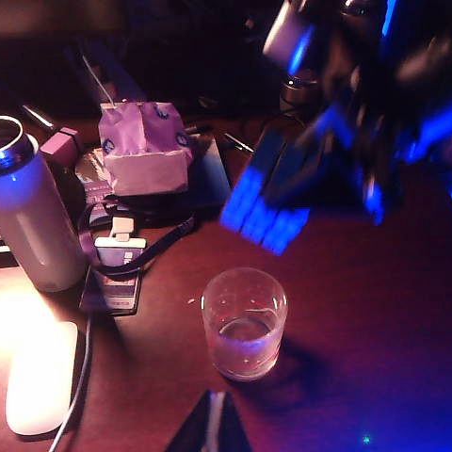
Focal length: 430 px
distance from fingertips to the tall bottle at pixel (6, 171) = 35 cm
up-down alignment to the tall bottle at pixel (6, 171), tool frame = 6 cm down
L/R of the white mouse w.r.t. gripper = Left
